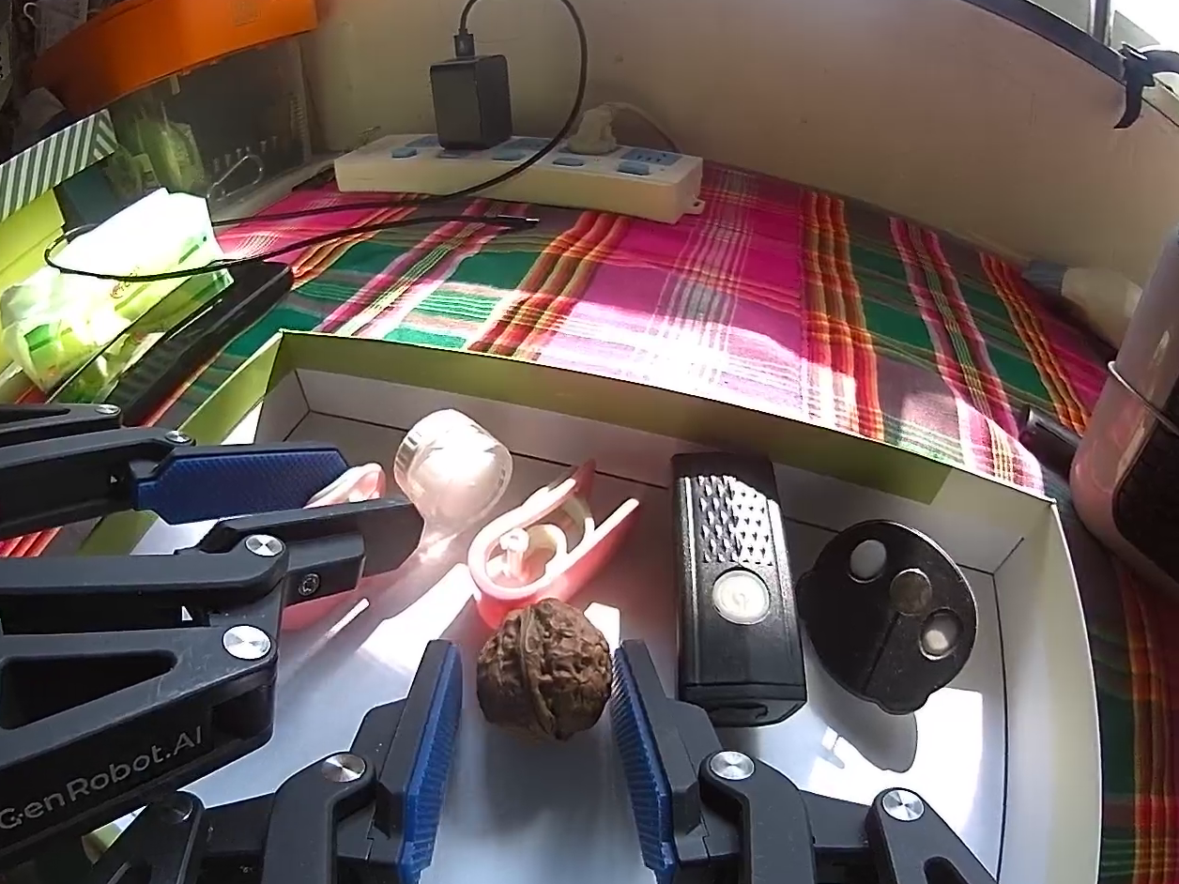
Question: In standard pixel coordinates, does the walnut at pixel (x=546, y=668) have a smaller x-coordinate than the black remote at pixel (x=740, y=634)?
Answer: Yes

Question: To push the black remote away from the walnut, which side of the black remote does my hand go on, right or left, from the camera's view?
Answer: Left

